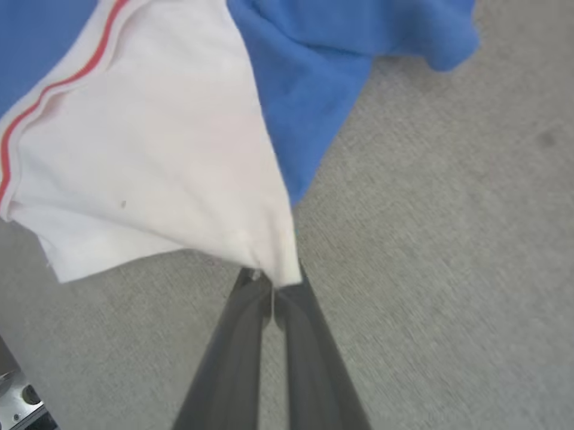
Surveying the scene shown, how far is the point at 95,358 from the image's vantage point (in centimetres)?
14.7

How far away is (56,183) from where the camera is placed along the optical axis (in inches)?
5.01

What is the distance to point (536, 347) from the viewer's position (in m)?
0.146

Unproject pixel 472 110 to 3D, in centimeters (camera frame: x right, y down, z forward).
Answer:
(9.3, -5.3, 15.5)

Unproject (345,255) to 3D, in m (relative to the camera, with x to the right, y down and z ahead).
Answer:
(0.028, 0.020, 0.146)

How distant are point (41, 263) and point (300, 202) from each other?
0.473ft

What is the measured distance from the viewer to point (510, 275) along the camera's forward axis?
14.8 centimetres

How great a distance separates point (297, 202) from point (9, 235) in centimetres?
16.2

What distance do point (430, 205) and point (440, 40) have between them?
0.072m

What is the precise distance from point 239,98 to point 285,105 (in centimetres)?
2.2

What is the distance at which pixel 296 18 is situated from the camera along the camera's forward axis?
0.433 ft

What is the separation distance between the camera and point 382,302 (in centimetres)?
14.5

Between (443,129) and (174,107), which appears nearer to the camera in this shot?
(174,107)

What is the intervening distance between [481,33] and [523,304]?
0.140m

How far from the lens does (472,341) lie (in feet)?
0.473

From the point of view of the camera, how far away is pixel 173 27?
4.97 inches

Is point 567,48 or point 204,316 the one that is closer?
point 204,316

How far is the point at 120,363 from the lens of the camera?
5.72 inches

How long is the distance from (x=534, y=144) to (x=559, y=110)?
2.6cm

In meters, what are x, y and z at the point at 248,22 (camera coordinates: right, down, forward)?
(-0.017, -0.088, 0.132)

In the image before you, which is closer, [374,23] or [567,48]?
[374,23]
